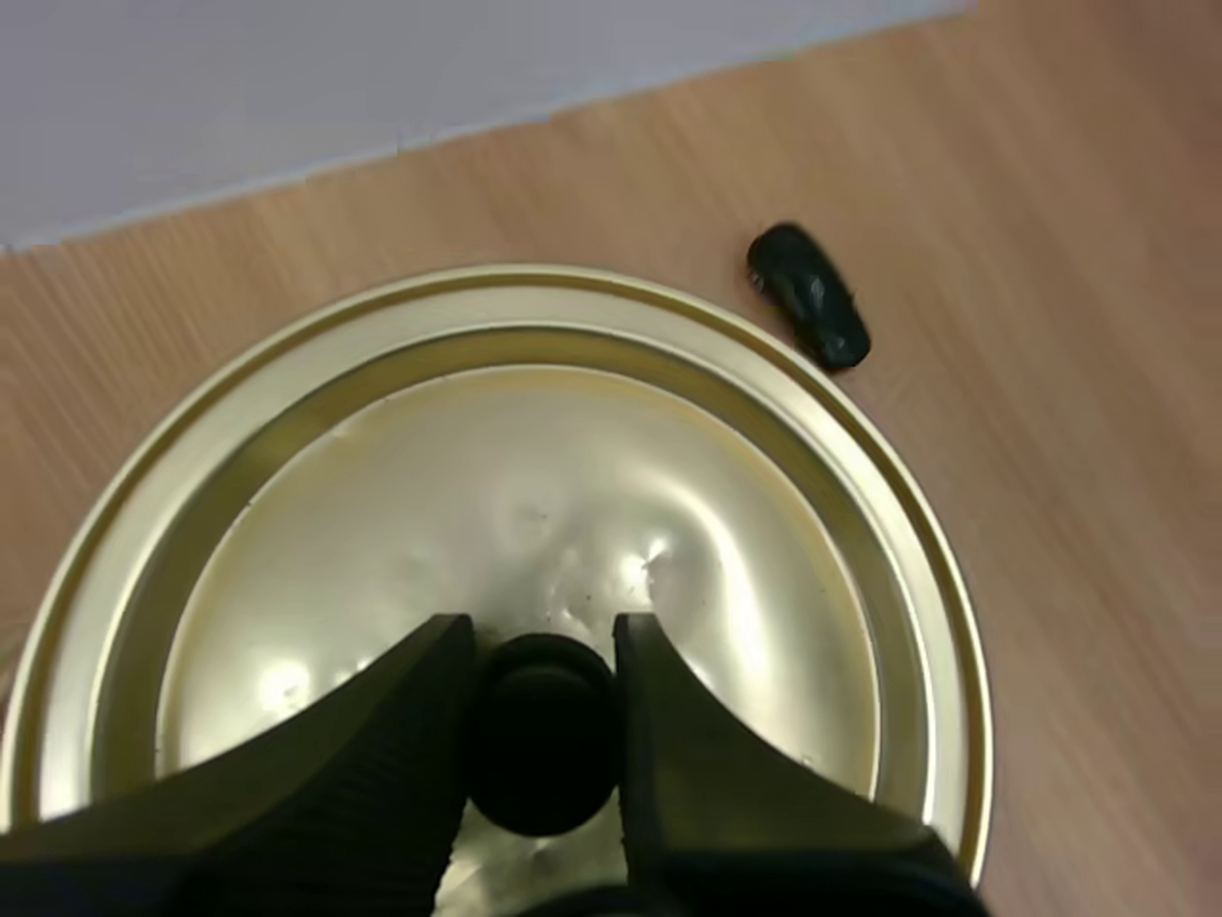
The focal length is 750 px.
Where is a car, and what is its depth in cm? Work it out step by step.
Location: (808, 295)
Opposite edges: (764, 233), (857, 364)
Apparent size = sqrt((857 - 764)^2 + (364 - 233)^2) = 161 px
True size ≈ 6.7 cm
Distance from the camera = focal length * true size / apparent size = 750 * 6.7 / 161 = 31.2 cm
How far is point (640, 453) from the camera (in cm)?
15.4
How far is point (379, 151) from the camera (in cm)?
29.4
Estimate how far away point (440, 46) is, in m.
0.31
